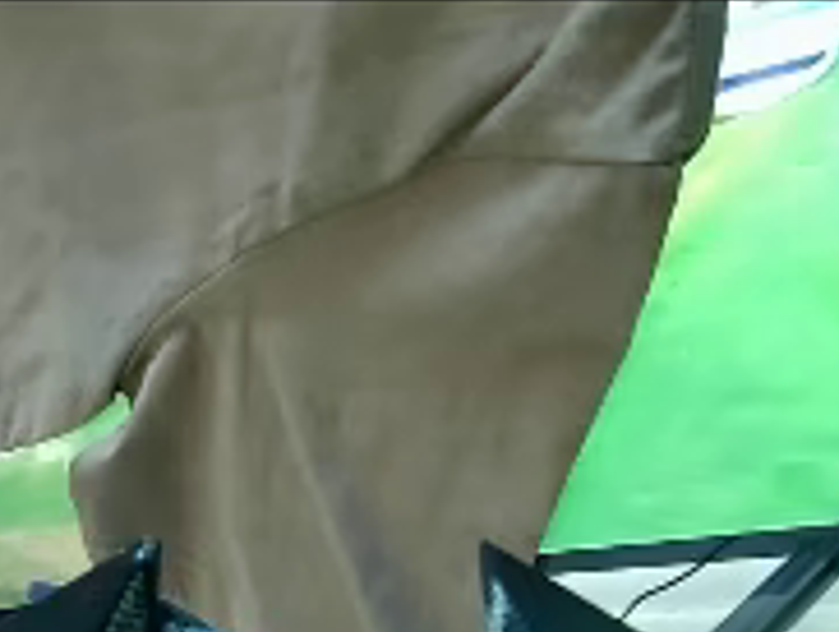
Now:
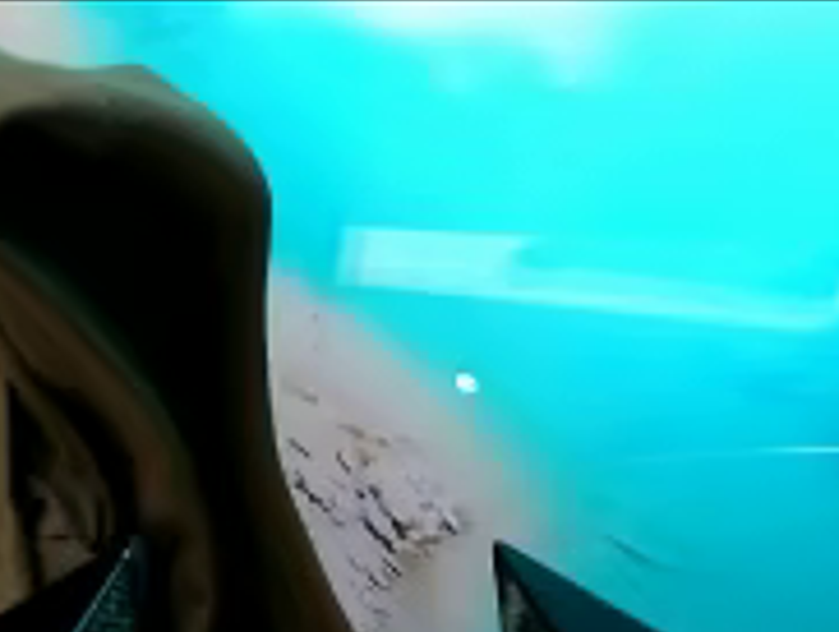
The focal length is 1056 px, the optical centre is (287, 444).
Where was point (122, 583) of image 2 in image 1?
on the gripper
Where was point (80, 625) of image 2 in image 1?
on the gripper
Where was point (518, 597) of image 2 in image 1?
on the gripper
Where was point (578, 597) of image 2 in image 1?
on the gripper
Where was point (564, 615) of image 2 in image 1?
on the gripper
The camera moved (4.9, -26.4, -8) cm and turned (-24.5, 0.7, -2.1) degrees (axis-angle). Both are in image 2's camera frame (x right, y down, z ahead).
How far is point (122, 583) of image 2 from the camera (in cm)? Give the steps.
In image 1: it moves with the camera, so can't triangulate
Depth by eye: about 14.8 cm
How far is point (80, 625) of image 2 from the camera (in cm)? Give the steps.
In image 1: it moves with the camera, so can't triangulate
Depth by eye: about 12.9 cm
